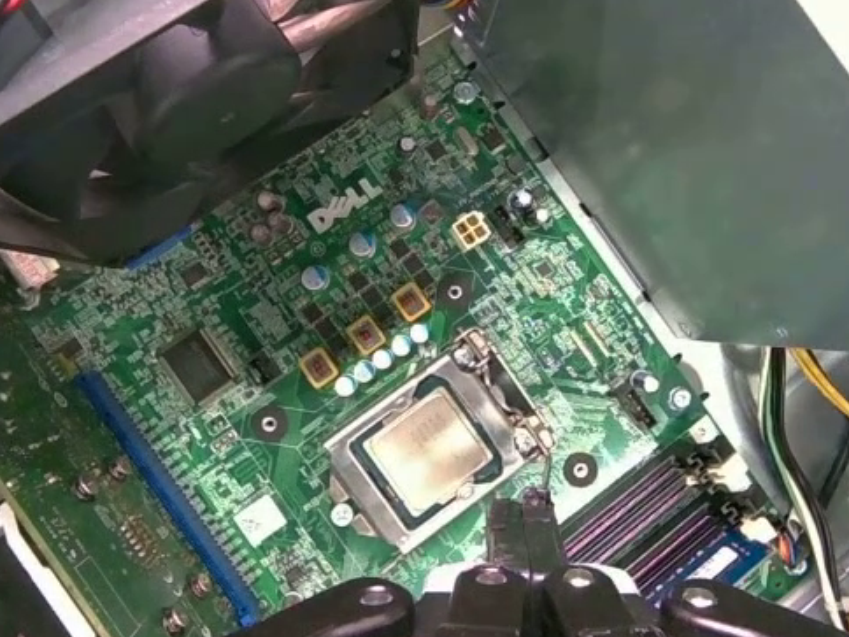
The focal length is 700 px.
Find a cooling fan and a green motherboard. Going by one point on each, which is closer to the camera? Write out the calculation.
Cooling fan: at (209, 44), depth: about 12.4 cm
Green motherboard: at (253, 337), depth: about 23.0 cm
Comparison: 12.4 < 23.0
Closer: cooling fan
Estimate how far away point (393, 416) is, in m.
0.227
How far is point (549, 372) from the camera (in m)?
0.241
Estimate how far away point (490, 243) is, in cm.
24.3
